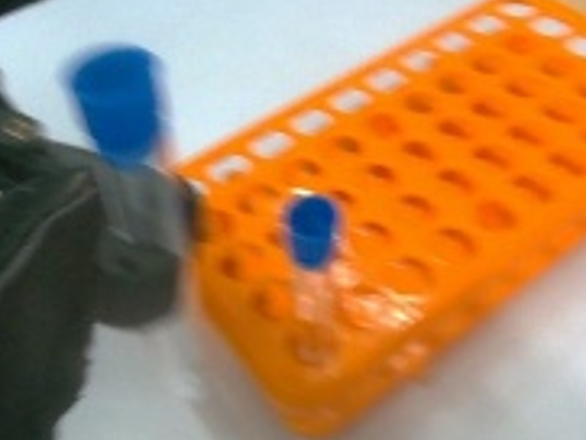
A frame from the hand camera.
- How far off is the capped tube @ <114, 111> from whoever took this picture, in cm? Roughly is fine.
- around 12 centimetres
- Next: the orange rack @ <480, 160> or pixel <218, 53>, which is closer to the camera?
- the orange rack @ <480, 160>
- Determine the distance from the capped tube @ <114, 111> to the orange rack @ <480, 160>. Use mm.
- around 217 millimetres
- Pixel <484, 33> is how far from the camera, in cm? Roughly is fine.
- around 35 centimetres
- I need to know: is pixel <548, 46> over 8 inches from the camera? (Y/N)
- Y
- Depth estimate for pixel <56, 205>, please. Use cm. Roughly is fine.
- around 8 centimetres
